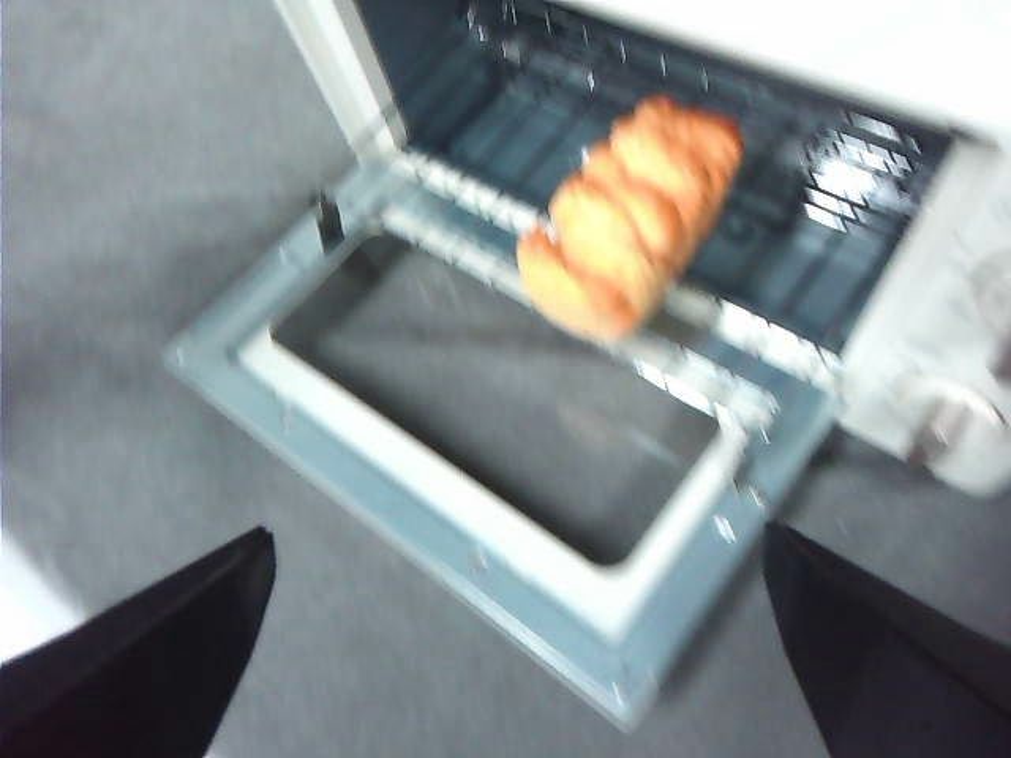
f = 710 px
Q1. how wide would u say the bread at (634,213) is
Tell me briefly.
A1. roughly 0.057 m

